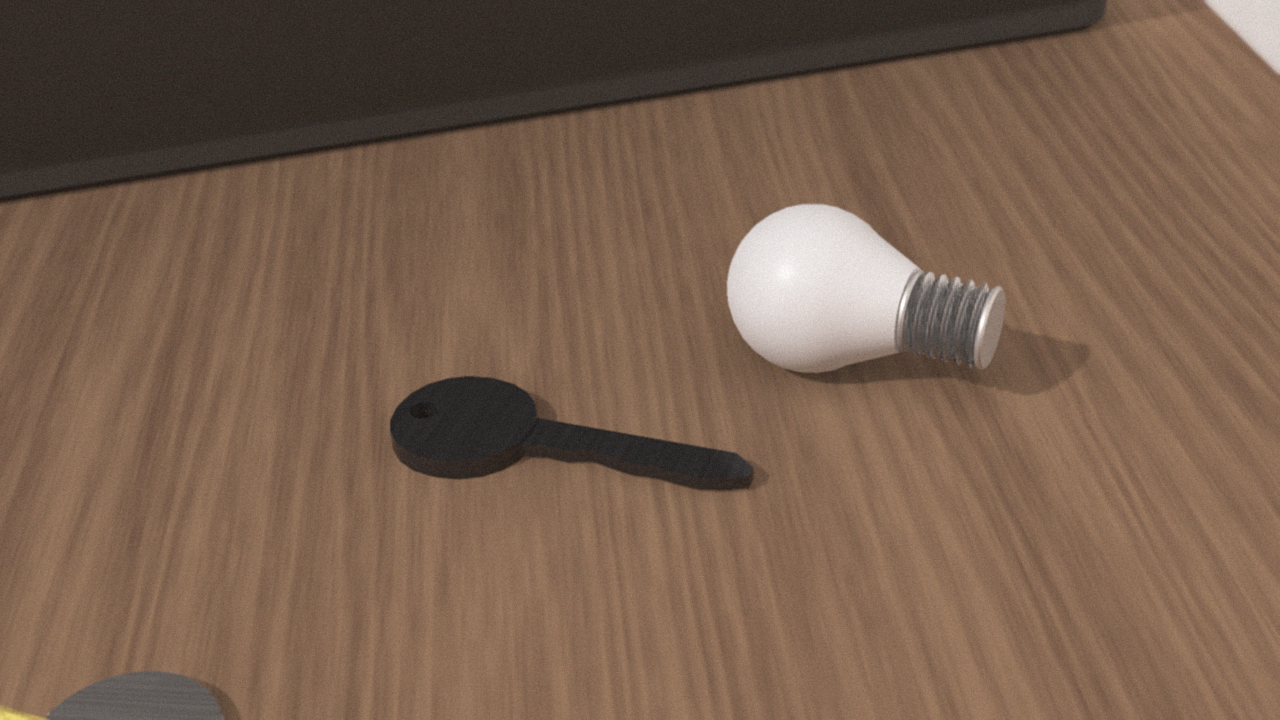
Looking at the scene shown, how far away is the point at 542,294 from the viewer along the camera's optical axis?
0.843 ft

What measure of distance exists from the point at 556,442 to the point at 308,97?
103mm

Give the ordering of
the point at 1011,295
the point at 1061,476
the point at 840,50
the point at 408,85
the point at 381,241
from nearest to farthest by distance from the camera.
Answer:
the point at 1061,476 → the point at 1011,295 → the point at 381,241 → the point at 408,85 → the point at 840,50

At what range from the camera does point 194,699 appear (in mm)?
183

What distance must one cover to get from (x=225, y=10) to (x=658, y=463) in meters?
0.115

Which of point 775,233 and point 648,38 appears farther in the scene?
point 648,38

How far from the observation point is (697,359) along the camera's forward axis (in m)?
0.240

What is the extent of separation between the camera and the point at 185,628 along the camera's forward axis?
0.196m

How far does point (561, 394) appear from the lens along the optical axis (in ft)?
0.767

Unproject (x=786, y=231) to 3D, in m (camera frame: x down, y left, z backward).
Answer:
(-0.018, -0.020, -0.224)

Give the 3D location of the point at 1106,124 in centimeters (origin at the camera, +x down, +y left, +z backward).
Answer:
(-4.3, -8.5, -30.0)

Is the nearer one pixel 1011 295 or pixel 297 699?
pixel 297 699

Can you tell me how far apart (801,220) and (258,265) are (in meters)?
0.095

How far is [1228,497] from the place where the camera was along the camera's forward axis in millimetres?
209

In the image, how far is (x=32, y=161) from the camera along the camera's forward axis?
284mm

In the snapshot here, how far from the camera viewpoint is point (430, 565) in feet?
0.669

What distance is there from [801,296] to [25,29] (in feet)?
0.443

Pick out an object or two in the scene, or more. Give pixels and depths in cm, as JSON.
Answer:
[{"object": "key", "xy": [511, 431], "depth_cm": 22.2}]
